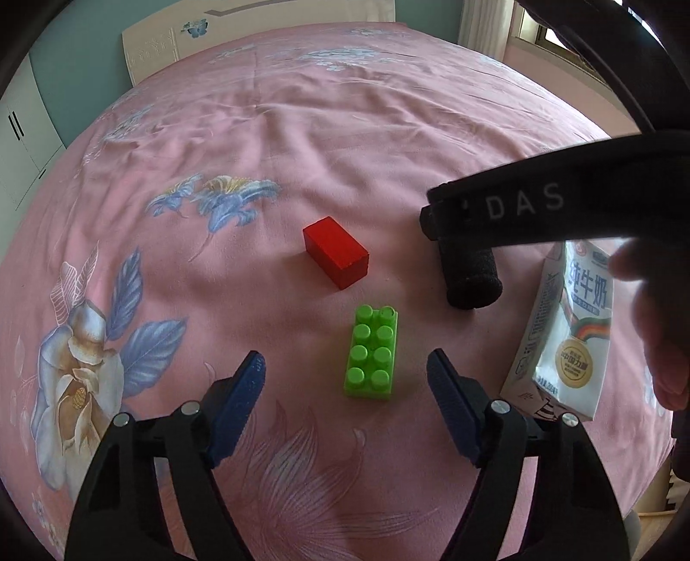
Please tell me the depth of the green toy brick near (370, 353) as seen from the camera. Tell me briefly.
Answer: Maybe 12.0 centimetres.
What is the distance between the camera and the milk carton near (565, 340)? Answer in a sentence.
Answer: It's roughly 9.9 centimetres from the lens.
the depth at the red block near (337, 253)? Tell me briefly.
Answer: 14.7 centimetres from the camera.
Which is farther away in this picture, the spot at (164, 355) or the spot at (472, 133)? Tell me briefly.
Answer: The spot at (472, 133).
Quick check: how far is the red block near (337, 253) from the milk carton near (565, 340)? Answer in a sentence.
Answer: I'd say 13.5 centimetres.
